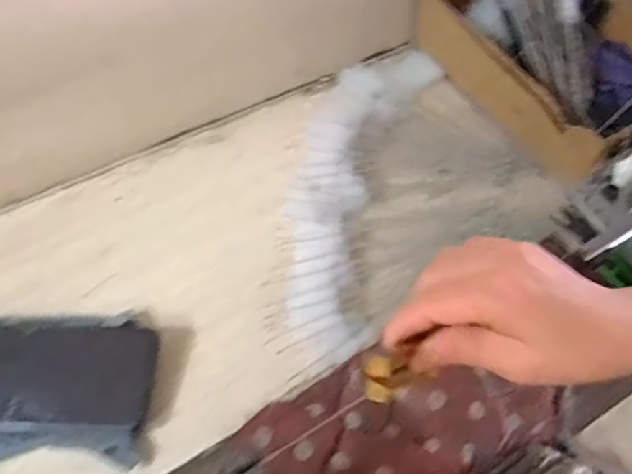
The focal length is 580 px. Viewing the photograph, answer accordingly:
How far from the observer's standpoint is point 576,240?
19.22 inches

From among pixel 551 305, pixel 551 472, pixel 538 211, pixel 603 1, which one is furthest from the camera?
pixel 603 1

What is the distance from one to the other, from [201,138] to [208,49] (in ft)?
0.306

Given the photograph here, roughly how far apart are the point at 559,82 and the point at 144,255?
0.450m

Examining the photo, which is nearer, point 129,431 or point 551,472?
point 551,472

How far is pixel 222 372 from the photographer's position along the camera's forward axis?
1.644ft

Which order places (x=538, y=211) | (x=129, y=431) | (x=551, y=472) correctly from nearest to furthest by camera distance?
1. (x=551, y=472)
2. (x=129, y=431)
3. (x=538, y=211)

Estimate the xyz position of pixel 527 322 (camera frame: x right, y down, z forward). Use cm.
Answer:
(10.3, 4.2, 27.4)

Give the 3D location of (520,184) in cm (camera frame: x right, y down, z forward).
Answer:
(21.3, -5.4, 57.5)

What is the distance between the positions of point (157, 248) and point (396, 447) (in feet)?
0.942

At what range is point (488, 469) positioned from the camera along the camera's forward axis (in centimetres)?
41.0

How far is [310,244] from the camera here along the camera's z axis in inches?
20.61

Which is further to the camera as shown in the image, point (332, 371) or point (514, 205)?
point (514, 205)

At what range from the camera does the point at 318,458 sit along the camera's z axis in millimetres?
402

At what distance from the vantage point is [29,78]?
51.7cm

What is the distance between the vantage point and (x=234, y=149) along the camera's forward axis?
23.16 inches

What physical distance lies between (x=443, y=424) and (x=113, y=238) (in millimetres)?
354

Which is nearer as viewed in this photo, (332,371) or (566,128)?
(332,371)

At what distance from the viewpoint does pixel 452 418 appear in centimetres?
40.5

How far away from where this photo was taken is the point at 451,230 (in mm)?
546

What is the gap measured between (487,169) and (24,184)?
457mm

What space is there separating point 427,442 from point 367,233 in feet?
0.677

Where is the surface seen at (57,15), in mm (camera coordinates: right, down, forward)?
(-214, -187, 504)
